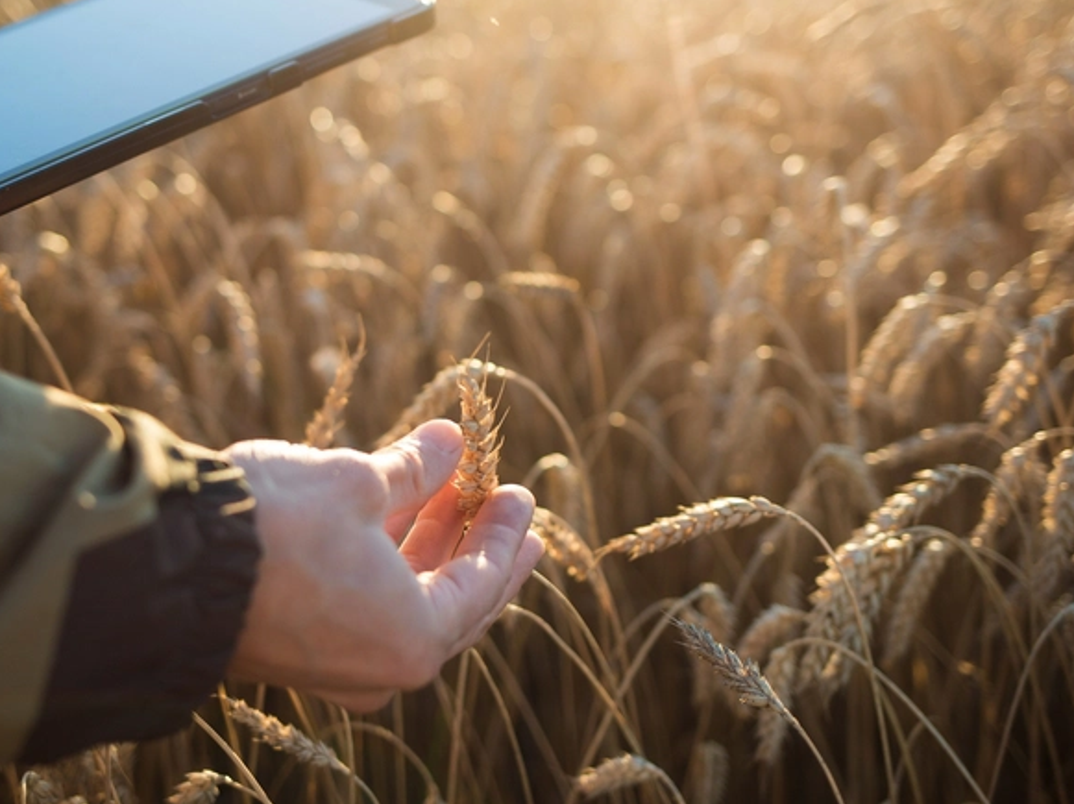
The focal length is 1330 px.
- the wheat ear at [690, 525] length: 8.3 cm
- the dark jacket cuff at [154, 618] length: 11.2 cm
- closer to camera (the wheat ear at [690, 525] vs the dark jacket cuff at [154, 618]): the dark jacket cuff
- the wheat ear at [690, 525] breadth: 1.4 cm
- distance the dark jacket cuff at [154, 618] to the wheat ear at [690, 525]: 25.8 cm
